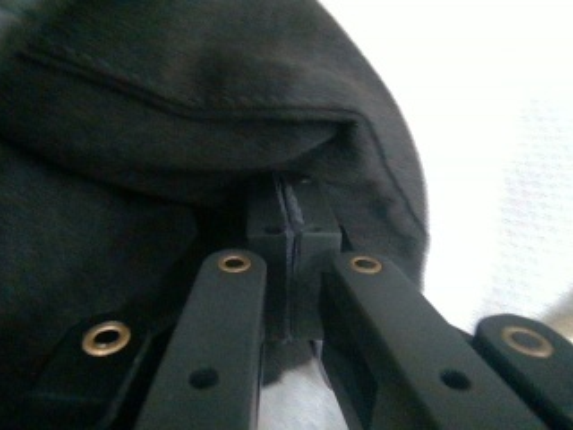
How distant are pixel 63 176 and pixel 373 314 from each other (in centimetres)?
8.1

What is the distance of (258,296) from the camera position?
66 millimetres

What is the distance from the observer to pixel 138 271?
104mm

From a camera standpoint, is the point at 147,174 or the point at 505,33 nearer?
the point at 147,174

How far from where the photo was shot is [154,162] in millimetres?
88

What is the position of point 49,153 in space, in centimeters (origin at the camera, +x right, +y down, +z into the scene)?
(-5.6, -1.5, 8.6)

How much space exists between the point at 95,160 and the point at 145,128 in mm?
15

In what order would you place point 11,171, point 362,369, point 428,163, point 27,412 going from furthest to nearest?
point 428,163 → point 11,171 → point 362,369 → point 27,412

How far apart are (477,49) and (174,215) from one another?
0.589ft

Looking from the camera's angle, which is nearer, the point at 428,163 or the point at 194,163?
the point at 194,163

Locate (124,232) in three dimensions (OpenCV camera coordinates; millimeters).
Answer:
(-45, 5, 102)

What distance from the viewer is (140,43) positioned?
0.079m

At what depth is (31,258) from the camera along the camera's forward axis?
3.50 inches

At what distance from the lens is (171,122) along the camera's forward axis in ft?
0.279

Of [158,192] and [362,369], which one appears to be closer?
[362,369]

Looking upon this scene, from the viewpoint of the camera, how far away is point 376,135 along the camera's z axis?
0.097 m

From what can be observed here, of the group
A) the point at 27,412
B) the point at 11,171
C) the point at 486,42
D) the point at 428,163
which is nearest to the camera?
the point at 27,412

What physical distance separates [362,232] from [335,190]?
14 mm

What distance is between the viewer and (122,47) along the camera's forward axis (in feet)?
0.253

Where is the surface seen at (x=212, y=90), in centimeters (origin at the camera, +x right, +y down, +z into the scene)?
(-1.6, -2.7, 8.4)

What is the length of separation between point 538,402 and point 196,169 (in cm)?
7.8

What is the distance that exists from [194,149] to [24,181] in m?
0.043

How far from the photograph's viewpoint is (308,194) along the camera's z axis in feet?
0.329
